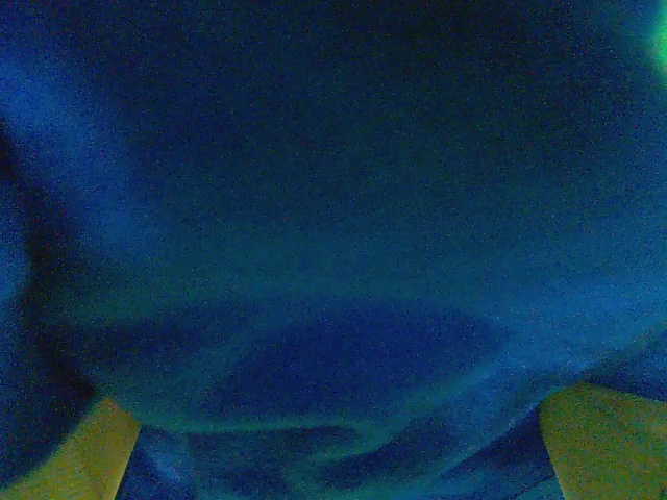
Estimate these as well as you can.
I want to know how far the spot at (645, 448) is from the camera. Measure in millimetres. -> 63 millimetres
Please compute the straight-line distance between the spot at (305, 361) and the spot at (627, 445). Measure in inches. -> 2.2 inches
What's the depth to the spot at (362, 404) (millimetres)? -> 77 millimetres
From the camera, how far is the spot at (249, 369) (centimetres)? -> 7.4 centimetres
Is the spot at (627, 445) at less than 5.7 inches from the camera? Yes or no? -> yes
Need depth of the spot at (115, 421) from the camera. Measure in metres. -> 0.084 metres
